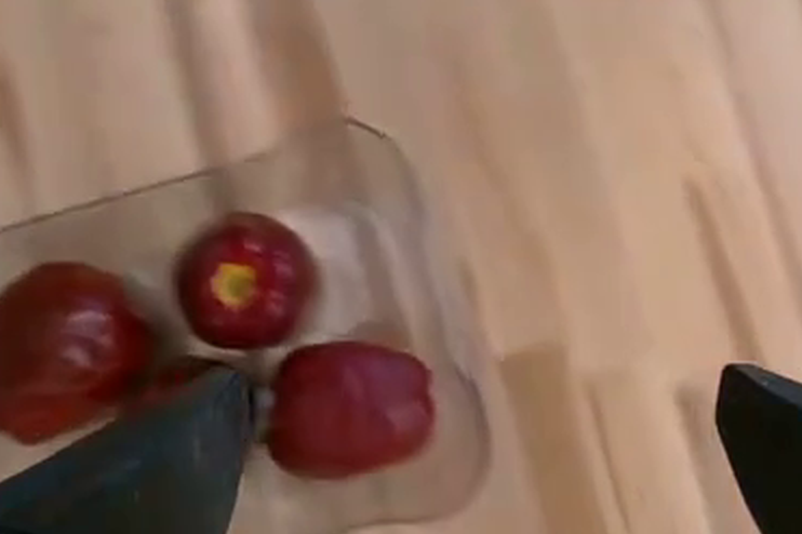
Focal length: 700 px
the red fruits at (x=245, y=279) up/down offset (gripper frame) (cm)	down: 5.1
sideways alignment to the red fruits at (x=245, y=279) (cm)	left: 9.1
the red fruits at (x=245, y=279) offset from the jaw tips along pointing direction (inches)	7.4
